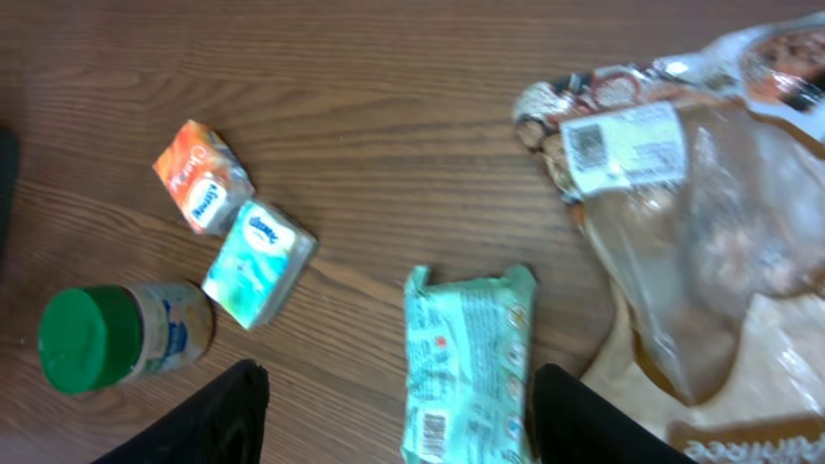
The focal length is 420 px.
Input: Pick the item nearer the photo's right edge: the barcode label at pixel (x=625, y=152) or the teal packet at pixel (x=468, y=316)?
1. the teal packet
2. the barcode label
Output: 2. the barcode label
Input: Is the right half of the image free of the barcode label at pixel (x=625, y=152)?
1. yes
2. no
Output: 2. no
Input: Ranking the objects by how close they appear to the image's bottom edge, closest first, does the barcode label at pixel (x=625, y=152) rank above the teal packet at pixel (x=468, y=316)?
1. no
2. yes
Output: 1. no
